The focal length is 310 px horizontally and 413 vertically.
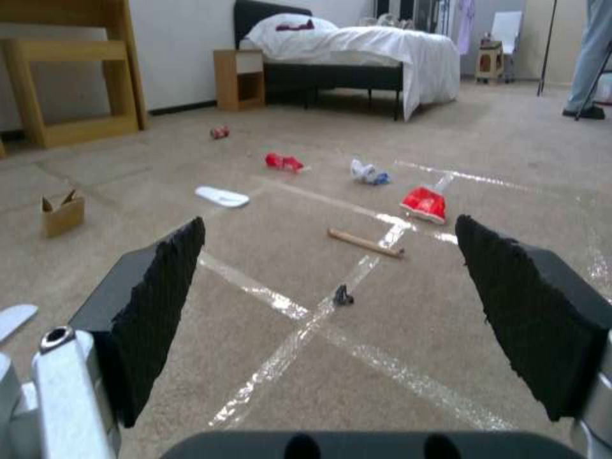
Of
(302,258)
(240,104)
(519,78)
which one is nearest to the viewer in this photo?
(302,258)

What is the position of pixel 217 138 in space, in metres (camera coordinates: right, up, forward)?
(-0.637, 0.480, 2.160)

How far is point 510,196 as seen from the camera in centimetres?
128.3

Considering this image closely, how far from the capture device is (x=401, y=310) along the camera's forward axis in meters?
0.730

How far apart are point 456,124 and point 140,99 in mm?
2517

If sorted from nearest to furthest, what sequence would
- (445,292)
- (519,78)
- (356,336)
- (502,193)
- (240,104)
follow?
(356,336) < (445,292) < (502,193) < (240,104) < (519,78)

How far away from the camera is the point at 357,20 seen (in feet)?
18.073

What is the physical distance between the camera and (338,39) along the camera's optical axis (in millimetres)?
2812

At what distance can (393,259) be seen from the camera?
90.6cm

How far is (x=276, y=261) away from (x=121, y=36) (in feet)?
7.193

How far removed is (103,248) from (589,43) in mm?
3622

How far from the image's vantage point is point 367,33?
2.661m

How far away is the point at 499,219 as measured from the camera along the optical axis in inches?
43.66

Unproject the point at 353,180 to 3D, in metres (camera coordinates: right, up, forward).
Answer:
(0.213, 0.171, 1.449)

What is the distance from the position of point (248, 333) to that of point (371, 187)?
0.869 meters

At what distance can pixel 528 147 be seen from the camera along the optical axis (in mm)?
1920

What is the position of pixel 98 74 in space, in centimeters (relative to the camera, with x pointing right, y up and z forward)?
(-170.9, 94.7, 249.5)

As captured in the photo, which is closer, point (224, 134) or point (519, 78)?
point (224, 134)

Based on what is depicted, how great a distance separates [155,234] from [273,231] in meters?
0.403

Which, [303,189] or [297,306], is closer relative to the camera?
[297,306]

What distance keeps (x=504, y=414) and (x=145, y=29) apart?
3256 millimetres

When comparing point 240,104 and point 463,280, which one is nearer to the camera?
point 463,280

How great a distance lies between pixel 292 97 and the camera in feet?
11.921
